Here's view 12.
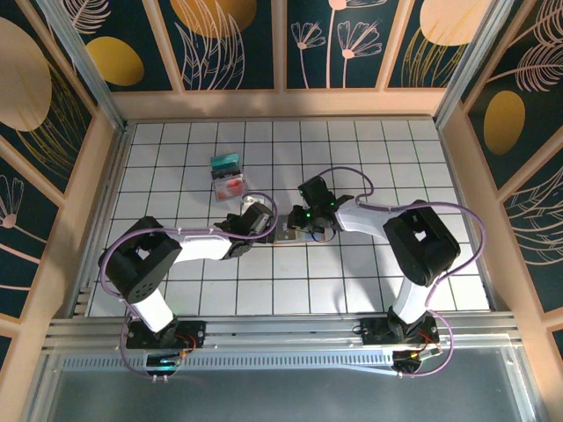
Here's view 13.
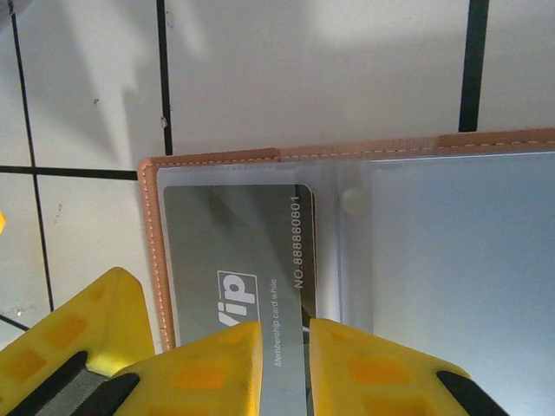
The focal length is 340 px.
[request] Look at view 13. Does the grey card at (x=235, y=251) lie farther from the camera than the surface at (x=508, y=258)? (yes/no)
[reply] Yes.
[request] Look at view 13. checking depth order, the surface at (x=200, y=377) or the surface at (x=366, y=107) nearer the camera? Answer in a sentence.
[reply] Between the surface at (x=200, y=377) and the surface at (x=366, y=107), the lens is nearest to the surface at (x=200, y=377).
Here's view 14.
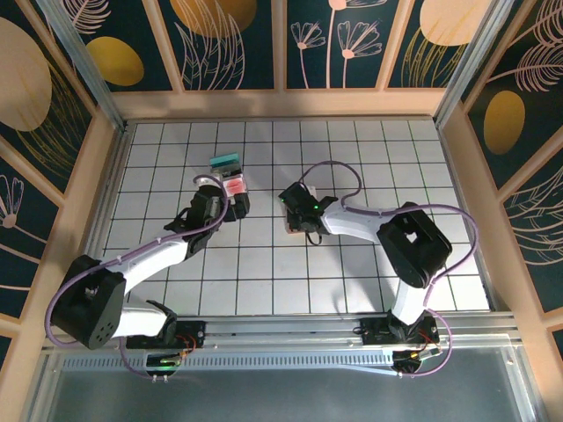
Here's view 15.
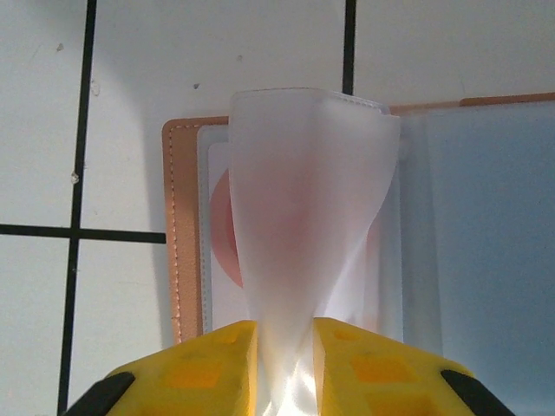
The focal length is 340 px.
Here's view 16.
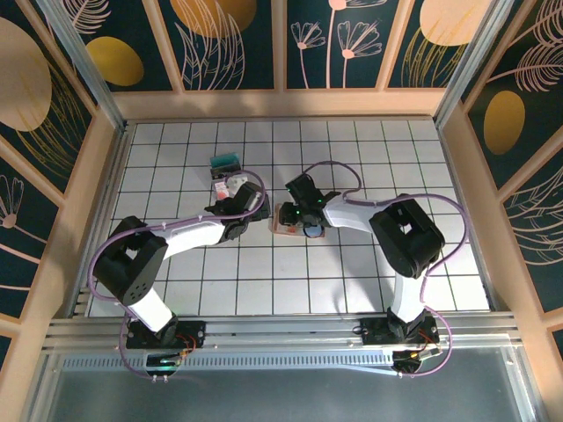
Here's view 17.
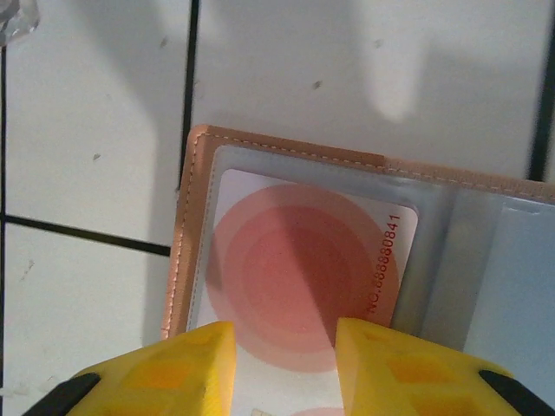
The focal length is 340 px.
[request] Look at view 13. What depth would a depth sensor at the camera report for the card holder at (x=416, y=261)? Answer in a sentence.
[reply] The camera sees the card holder at (x=416, y=261) at a depth of 3.4 inches.
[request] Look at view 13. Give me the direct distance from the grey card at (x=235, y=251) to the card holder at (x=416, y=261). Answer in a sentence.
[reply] The segment joining the grey card at (x=235, y=251) and the card holder at (x=416, y=261) has a length of 2.1 inches.
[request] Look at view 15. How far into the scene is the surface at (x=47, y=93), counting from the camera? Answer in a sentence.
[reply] Relative to the camera, the surface at (x=47, y=93) sits at a depth of 5.2 inches.
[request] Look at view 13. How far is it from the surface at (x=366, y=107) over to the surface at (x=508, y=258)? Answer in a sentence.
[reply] A string stretched from the surface at (x=366, y=107) to the surface at (x=508, y=258) would measure 2.0 inches.
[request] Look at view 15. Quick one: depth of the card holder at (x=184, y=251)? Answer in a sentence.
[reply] The card holder at (x=184, y=251) appears at a camera distance of 4.8 inches.
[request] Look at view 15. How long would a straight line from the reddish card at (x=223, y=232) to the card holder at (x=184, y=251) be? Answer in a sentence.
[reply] Between the reddish card at (x=223, y=232) and the card holder at (x=184, y=251), the distance is 0.6 inches.
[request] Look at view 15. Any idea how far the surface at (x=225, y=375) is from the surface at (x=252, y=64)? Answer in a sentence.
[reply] In the real scene, the surface at (x=225, y=375) and the surface at (x=252, y=64) are separated by 4.1 inches, point to point.
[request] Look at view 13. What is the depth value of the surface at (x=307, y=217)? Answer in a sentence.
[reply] The surface at (x=307, y=217) lies at roughly 3.8 inches from the camera.
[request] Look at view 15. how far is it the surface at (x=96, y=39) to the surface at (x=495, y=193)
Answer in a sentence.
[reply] The 3D distance between the surface at (x=96, y=39) and the surface at (x=495, y=193) comes to 6.2 inches.
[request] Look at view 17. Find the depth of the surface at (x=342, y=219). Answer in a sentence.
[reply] The depth of the surface at (x=342, y=219) is 3.8 inches.
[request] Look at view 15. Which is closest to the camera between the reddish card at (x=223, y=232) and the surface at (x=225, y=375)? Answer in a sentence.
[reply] Measured from the camera, the closer of the reddish card at (x=223, y=232) and the surface at (x=225, y=375) is the surface at (x=225, y=375).
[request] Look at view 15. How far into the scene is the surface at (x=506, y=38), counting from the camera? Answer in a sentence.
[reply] Looking through the camera, the surface at (x=506, y=38) is about 4.6 inches away.
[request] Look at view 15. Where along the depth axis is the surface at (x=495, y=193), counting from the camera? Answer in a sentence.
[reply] The camera is separated from the surface at (x=495, y=193) by 4.5 inches.
